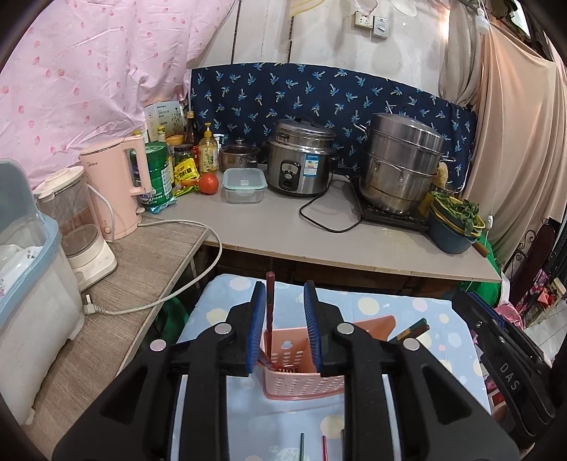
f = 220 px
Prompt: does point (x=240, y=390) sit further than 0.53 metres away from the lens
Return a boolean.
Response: false

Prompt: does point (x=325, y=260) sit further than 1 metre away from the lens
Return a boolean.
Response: false

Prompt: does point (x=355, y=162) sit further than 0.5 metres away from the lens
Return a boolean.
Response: true

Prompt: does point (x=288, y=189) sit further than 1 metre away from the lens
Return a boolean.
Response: false

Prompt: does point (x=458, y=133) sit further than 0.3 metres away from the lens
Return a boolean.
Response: true

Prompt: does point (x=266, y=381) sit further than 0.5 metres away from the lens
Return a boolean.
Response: false

